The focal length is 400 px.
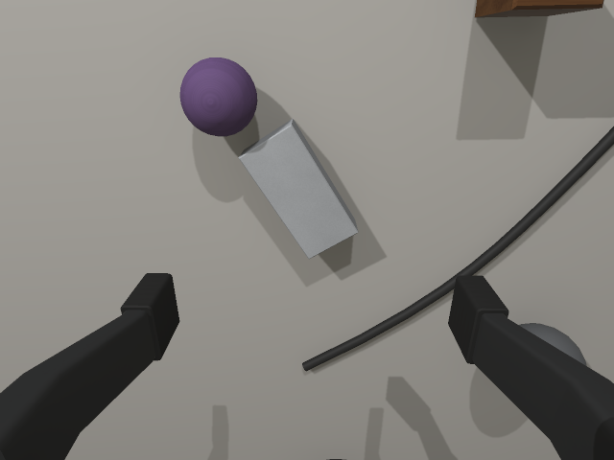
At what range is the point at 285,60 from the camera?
22.2cm

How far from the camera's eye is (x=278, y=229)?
26.4 cm

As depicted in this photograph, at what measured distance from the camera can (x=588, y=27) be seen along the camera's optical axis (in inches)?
8.43

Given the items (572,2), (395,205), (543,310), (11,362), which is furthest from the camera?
(11,362)

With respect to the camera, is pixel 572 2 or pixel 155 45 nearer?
pixel 572 2

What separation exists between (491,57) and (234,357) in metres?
0.266

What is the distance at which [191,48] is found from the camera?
0.721 feet

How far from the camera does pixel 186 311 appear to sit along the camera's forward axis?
29.1 cm

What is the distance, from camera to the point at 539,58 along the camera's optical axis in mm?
221

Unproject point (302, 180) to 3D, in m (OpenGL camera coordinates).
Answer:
(-0.002, 0.028, -0.227)

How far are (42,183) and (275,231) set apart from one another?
0.150 metres

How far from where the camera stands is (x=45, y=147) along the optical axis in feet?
0.796

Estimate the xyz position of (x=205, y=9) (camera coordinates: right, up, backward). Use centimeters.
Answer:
(-5.4, 11.7, -21.2)

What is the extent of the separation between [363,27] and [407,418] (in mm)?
297

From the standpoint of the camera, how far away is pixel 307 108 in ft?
0.762

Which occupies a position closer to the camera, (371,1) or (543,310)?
(371,1)

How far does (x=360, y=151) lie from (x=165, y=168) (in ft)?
0.395

